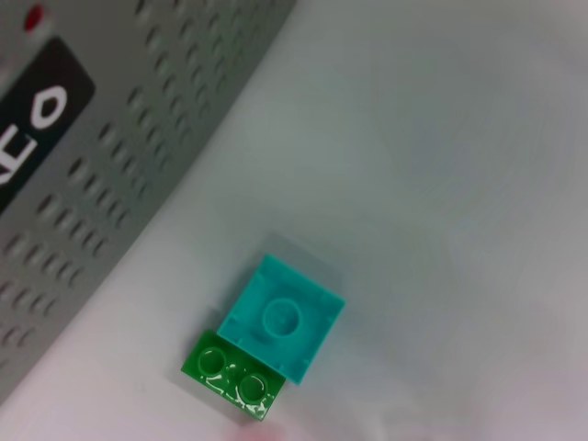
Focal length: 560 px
Of the two, the surface at 286,42 and the surface at 318,333, which is closest to the camera?

surface at 318,333

How far is the surface at 231,94 from me, looking through this camera? Use inches. Leave out the unit.

7.5

How far apart, point to point, are the surface at 115,298 and the surface at 286,42? Use inches. Leave out the unit.

4.4

Estimate the distance from the camera to the surface at 437,50. Use inches. Leave out the unit.

8.6

What's the range from the camera to the surface at 28,299? Use inches. Leave out the unit.

5.4

